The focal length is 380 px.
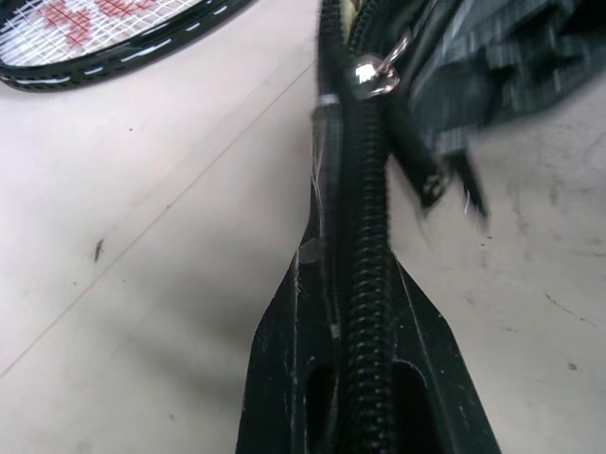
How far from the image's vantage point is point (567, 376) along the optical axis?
11.7 centimetres

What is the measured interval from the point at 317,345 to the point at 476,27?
0.068 m

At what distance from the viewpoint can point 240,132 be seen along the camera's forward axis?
0.702 ft

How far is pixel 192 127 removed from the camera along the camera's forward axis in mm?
227

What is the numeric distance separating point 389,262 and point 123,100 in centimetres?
25.8

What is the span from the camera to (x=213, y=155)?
209 millimetres

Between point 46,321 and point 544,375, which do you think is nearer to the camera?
point 544,375

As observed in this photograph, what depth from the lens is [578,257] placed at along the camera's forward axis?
0.449ft

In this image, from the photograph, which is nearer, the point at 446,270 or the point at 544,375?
the point at 544,375

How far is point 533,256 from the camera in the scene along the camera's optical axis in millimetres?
141

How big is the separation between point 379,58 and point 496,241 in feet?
0.337

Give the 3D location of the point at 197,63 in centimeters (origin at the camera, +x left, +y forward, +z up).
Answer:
(7.4, 26.3, 11.7)

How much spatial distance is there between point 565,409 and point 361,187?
0.105 m

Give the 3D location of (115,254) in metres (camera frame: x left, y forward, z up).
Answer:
(0.093, 0.186, -0.013)

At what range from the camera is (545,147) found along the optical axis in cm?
16.3

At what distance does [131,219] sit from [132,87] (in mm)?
123

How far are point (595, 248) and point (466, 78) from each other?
0.104m

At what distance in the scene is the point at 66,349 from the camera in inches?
6.41

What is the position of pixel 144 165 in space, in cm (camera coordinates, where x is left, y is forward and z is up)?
(9.2, 21.7, 3.7)

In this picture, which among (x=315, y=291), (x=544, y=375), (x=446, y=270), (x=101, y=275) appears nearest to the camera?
(x=315, y=291)

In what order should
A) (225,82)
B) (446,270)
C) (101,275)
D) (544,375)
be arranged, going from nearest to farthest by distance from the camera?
(544,375) < (446,270) < (101,275) < (225,82)

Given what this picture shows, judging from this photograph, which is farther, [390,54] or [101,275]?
[101,275]

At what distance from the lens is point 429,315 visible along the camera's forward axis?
0.222 ft
